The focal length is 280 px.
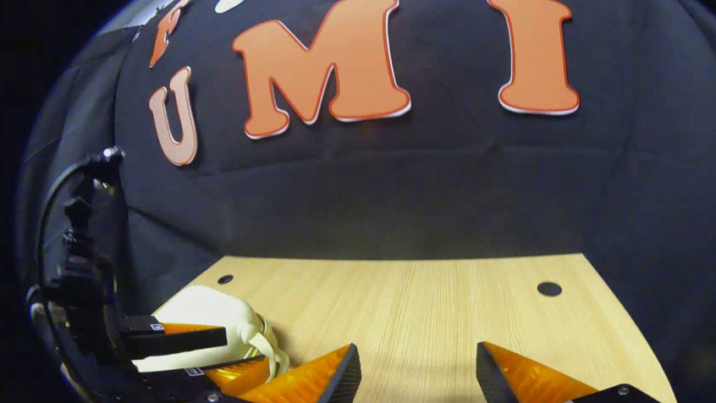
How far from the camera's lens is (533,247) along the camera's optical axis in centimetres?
56.1

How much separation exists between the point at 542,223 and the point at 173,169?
3.377 feet

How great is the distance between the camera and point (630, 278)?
0.469 meters

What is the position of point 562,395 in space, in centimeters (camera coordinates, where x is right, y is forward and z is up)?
(7.6, 5.9, -8.1)

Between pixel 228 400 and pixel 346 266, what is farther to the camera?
pixel 346 266

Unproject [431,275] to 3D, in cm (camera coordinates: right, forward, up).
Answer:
(15.8, 57.0, -18.0)

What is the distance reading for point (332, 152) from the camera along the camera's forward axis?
586mm

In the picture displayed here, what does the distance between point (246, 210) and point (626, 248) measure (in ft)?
3.419

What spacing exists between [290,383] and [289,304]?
50.5 centimetres

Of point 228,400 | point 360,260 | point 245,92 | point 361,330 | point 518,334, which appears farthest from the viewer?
point 360,260

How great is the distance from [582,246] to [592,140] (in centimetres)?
30.6

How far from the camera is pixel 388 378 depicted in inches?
12.99

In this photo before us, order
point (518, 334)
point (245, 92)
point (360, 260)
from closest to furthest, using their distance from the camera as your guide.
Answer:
point (518, 334), point (245, 92), point (360, 260)

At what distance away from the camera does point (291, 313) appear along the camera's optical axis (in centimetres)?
53.1

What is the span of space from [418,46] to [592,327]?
64.3cm

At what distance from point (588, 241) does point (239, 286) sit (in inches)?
36.10

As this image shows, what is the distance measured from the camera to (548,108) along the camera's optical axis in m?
0.416

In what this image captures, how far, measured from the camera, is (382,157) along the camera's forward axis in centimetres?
56.6

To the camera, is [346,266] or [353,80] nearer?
[353,80]

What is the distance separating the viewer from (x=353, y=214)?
65.0 centimetres

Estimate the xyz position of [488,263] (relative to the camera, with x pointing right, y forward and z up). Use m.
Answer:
(0.294, 0.565, -0.152)

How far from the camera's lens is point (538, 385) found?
7.1 cm
